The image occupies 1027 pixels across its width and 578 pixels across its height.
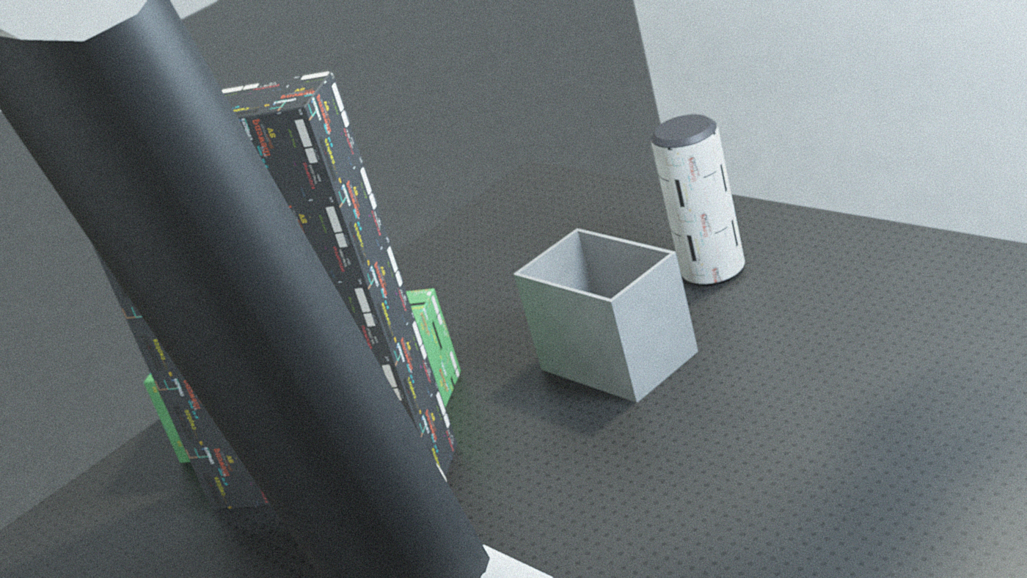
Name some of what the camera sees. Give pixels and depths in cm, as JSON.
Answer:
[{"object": "bin", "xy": [602, 328], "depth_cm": 104.1}]

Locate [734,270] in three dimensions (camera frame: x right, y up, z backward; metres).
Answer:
(0.180, 0.015, -1.169)

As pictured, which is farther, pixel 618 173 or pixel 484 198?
pixel 618 173

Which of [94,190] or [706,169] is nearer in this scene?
[94,190]

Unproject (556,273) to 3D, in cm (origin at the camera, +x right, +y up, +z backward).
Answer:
(3.3, 1.2, -111.6)

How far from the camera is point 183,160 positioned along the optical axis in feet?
1.729

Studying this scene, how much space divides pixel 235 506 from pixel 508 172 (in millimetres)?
2748

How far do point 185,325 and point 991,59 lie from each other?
0.956 meters

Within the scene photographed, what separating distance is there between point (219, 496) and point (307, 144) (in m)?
0.315

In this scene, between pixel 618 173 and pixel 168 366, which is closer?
pixel 168 366

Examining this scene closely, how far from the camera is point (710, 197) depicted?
1.132 meters

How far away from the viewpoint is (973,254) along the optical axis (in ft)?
3.663

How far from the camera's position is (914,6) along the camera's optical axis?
52.34 inches

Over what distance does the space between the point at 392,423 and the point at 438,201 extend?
3.112 metres

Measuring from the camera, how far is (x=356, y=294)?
0.945 meters

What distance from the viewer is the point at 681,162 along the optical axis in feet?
3.662

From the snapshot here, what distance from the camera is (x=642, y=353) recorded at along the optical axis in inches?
41.39

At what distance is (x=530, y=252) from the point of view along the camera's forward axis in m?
1.304
